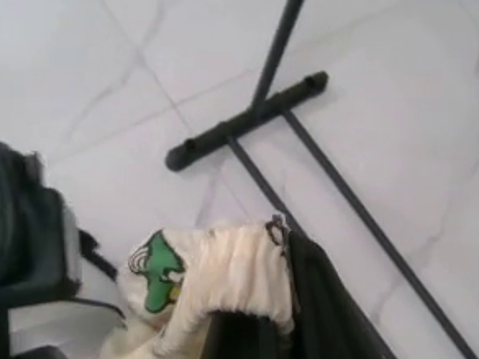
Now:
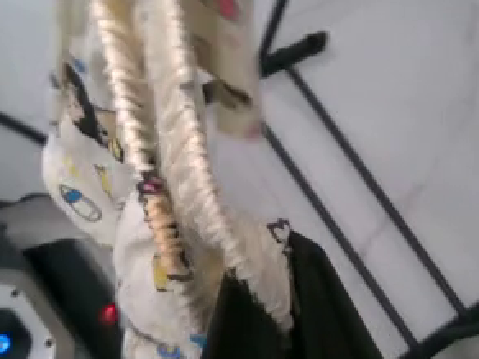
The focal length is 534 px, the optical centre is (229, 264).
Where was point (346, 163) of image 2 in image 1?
[353, 216]
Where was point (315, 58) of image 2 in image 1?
[315, 100]
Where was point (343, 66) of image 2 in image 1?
[345, 109]
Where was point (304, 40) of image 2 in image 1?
[302, 82]
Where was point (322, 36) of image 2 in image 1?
[322, 77]
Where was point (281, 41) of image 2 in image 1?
[278, 85]
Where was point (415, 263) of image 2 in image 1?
[432, 324]
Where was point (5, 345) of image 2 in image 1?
out of view
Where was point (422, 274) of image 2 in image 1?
[440, 336]
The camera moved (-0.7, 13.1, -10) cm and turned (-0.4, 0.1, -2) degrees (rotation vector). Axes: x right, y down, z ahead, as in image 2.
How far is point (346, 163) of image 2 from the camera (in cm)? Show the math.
In image 1: (353, 216)
Lens distortion: small
Corrected for the turn = (353, 216) rotated by (0.4, -0.1, 2) degrees = (354, 217)
Disparity in y = 217 − 163 = 54 px
Pixels from centre = 217 − 264 = -47 px
Depth = (focal length × move down − pixels from centre × move ahead) ÷ disparity = (534 × 13.1 − (-47) × (-10)) ÷ 54 = (6995.4 − 470) ÷ 54 = 6525.4 ÷ 54 = 120.8 cm
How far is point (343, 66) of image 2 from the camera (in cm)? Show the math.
In image 1: (345, 109)
Lens distortion: small
Corrected for the turn = (345, 109) rotated by (0.4, -0.1, 2) degrees = (350, 109)
Disparity in y = 109 − 66 = 43 px
Pixels from centre = 109 − 264 = -155 px
Depth = (focal length × move down − pixels from centre × move ahead) ÷ disparity = (534 × 13.1 − (-155) × (-10)) ÷ 43 = (6995.4 − 1550) ÷ 43 = 5445.4 ÷ 43 = 126.6 cm
